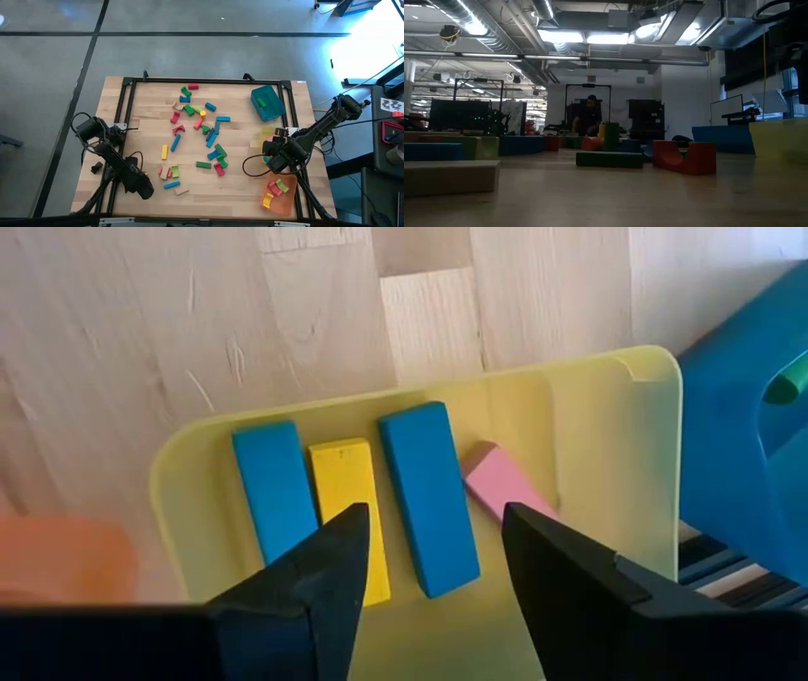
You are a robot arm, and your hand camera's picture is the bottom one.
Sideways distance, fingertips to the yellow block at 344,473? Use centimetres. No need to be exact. 3 cm left
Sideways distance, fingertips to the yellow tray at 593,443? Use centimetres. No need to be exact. 10 cm right
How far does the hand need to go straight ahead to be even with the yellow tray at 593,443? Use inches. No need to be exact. Around 5 in
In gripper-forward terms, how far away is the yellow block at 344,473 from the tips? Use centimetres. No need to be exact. Around 6 cm
